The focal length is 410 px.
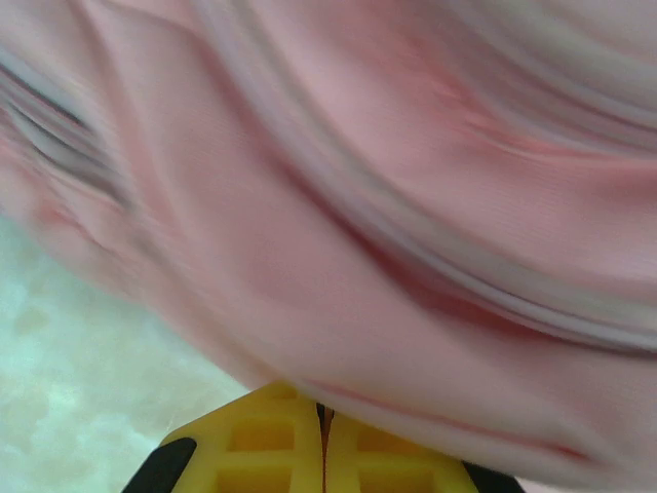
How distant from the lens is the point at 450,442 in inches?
2.48

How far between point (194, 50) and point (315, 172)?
0.06 metres

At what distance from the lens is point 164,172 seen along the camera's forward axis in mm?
137

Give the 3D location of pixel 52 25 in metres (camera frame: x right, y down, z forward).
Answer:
(-0.096, -0.080, 0.143)

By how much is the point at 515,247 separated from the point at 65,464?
17.6 centimetres

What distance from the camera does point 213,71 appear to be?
138mm

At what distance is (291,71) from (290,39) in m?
0.01

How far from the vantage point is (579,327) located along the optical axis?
12.6cm

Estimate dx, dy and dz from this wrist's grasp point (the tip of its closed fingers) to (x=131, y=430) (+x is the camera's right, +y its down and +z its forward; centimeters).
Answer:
(-7.0, 3.2, 5.2)

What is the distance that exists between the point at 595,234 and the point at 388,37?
0.310ft

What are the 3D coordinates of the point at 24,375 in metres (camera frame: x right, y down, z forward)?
(-0.111, 0.047, 0.148)

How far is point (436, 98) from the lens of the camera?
137 millimetres

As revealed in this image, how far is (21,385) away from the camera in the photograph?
14.8cm

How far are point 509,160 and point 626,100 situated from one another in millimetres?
40

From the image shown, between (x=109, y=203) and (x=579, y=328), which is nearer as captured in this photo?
(x=579, y=328)

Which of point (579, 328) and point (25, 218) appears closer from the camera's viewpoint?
point (579, 328)

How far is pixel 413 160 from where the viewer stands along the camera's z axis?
13.3 cm

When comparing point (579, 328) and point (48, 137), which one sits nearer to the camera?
point (579, 328)

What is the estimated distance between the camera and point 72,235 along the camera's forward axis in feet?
0.49

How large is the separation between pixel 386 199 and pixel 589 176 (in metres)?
0.07

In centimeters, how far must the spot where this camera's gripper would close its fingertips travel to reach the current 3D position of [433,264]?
5.8

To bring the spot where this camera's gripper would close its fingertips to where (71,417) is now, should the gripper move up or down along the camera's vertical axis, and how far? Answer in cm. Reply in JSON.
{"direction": "down", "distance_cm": 2.7}

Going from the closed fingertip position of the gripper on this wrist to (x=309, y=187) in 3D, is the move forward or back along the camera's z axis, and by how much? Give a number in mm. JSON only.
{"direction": "forward", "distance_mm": 37}

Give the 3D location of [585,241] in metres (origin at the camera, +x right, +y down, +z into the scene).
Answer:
(0.086, -0.003, 0.131)

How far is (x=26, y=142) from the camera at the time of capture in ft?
0.50
